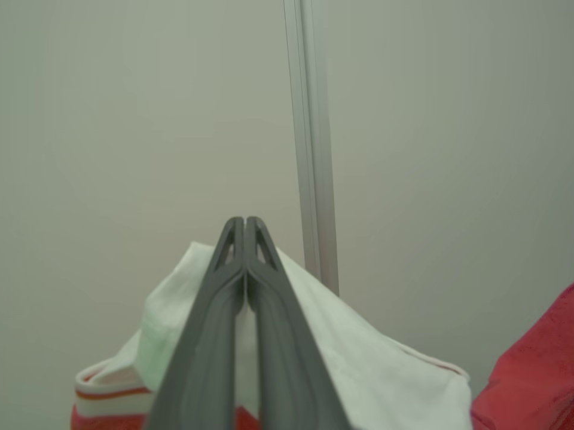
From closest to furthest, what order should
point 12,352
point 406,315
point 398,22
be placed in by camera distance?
point 12,352 → point 398,22 → point 406,315

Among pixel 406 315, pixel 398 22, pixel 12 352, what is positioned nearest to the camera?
pixel 12 352

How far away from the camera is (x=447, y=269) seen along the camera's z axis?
599 mm

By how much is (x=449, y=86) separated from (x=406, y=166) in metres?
0.146

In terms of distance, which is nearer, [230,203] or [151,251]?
[151,251]

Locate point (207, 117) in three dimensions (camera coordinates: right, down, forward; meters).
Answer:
(-0.115, -0.141, 0.408)

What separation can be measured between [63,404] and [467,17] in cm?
84.7

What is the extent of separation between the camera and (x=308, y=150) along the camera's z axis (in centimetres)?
47.0

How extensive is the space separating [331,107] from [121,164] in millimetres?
326

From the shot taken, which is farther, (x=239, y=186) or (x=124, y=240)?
(x=239, y=186)

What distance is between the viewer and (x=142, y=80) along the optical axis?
37.3 cm

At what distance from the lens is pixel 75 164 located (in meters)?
0.346

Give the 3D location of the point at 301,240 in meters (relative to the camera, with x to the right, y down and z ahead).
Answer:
(0.023, 0.042, 0.473)

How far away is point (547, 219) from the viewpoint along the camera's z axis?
691mm

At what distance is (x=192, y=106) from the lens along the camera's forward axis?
40.0 centimetres

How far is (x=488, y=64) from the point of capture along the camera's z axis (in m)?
0.517

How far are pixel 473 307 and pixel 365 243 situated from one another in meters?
0.301

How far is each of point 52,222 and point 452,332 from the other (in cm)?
72.3

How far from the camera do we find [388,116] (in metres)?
0.514

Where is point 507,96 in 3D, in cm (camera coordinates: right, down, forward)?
(38.7, -20.9, 53.9)

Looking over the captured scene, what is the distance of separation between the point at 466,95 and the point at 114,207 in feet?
1.941

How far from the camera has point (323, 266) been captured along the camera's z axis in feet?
1.616

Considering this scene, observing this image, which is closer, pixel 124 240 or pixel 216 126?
pixel 124 240
